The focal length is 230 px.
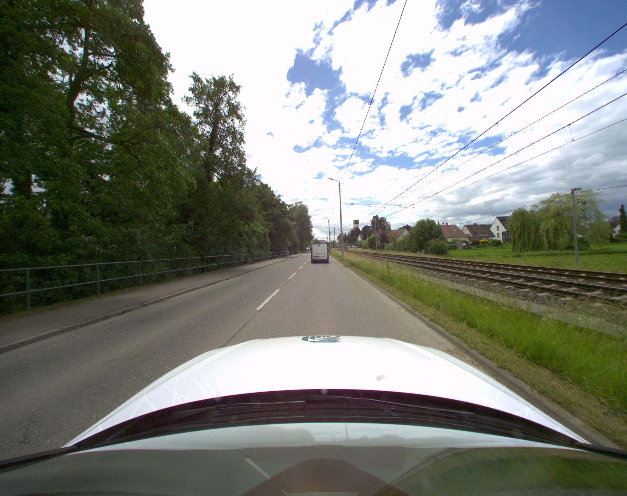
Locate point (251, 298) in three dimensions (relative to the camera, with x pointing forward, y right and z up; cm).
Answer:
(765, -217, -165)

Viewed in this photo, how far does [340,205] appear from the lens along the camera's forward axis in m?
25.9

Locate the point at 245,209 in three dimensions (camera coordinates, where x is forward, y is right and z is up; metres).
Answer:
(17.24, -5.30, 2.66)

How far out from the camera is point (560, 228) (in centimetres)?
4758

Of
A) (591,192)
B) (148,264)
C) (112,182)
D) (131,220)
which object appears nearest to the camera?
(112,182)

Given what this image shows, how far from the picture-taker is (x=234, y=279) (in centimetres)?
1358

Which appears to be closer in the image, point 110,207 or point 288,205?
point 110,207

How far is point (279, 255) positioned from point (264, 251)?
15.5 meters

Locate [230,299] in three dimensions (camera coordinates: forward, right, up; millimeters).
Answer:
(7612, -2829, -1682)

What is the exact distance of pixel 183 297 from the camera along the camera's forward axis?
27.1 ft

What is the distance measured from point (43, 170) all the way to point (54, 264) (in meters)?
3.74

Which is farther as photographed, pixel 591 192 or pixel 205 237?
pixel 591 192

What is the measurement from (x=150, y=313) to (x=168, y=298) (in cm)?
211

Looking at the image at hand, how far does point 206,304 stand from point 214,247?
11.8 meters

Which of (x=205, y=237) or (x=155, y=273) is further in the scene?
(x=205, y=237)

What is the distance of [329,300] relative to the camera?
685 cm

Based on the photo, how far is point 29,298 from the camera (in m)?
6.80

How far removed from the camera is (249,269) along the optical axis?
18.9 metres

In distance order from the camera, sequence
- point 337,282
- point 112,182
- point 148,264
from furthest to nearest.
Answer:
point 148,264 → point 337,282 → point 112,182

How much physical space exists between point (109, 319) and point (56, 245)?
459cm

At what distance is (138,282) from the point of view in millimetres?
10426

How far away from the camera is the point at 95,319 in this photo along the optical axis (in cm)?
557

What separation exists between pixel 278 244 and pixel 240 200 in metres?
29.4
